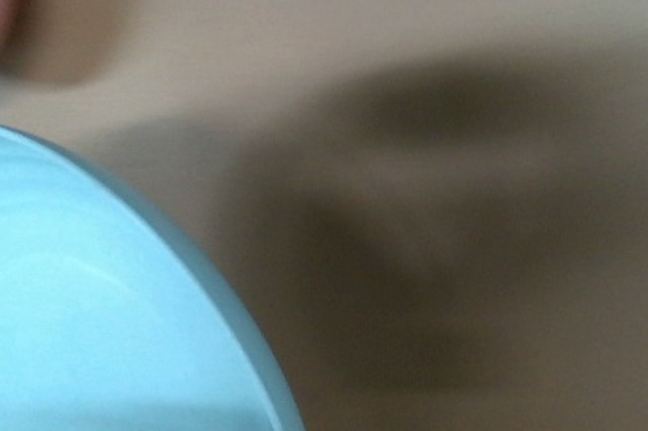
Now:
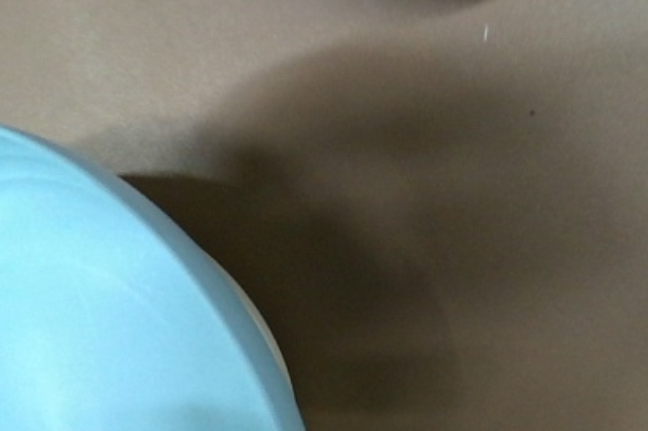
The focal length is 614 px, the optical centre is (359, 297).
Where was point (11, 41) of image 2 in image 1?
out of view
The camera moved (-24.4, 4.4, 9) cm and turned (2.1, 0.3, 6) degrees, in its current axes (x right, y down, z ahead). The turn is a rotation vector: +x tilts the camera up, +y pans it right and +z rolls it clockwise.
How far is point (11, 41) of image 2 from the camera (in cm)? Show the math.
Same point in image 1: out of view, so can't triangulate
Estimated depth ≈ 24.3 cm
